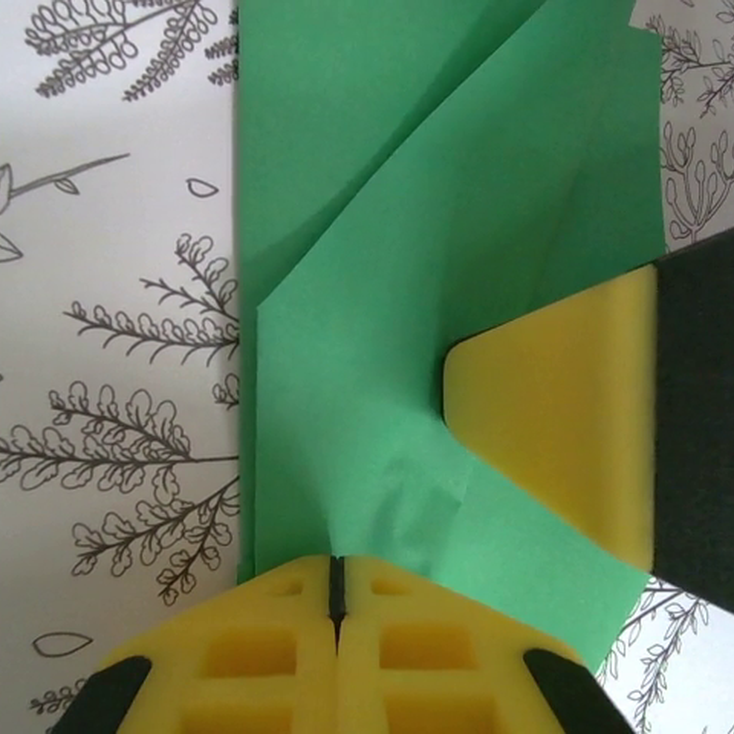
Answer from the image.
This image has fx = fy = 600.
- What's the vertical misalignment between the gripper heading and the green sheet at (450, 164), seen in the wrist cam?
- 5.9 centimetres up
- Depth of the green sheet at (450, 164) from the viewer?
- about 9.9 centimetres
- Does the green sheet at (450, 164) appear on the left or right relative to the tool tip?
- right
